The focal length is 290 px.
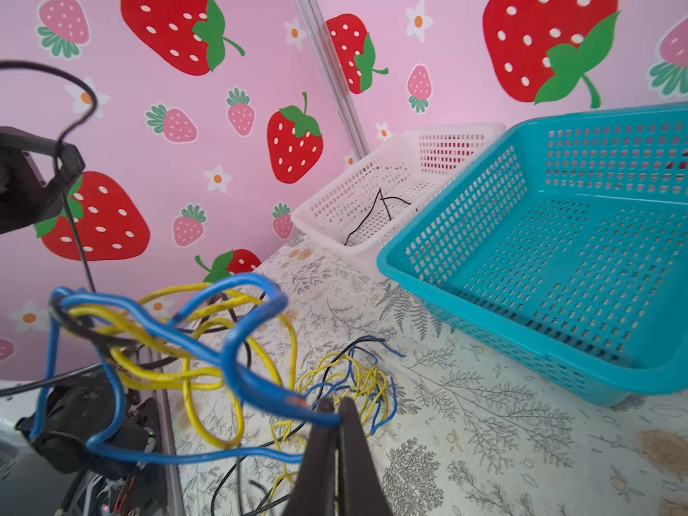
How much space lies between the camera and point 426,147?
63.2 centimetres

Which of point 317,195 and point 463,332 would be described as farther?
point 317,195

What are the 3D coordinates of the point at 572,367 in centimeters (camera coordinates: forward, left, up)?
(19.0, -14.7, -6.6)

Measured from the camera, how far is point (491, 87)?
53.2cm

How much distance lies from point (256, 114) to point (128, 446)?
65.1 cm

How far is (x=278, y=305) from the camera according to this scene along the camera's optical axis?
0.073 m

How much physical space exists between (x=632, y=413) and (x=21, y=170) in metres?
0.503

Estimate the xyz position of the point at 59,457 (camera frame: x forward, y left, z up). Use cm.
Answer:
(32.8, 32.5, -21.3)

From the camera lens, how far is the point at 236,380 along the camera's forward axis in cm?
5.9

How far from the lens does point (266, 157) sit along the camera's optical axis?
0.736 metres

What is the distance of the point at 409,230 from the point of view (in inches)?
14.66

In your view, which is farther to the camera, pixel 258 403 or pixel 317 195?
pixel 317 195

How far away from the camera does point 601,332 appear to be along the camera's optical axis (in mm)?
290

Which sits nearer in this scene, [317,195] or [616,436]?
[616,436]

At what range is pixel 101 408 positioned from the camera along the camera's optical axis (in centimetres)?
35.9

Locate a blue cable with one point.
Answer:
(242,330)

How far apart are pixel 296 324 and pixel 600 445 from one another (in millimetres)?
387

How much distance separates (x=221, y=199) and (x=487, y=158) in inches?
22.72
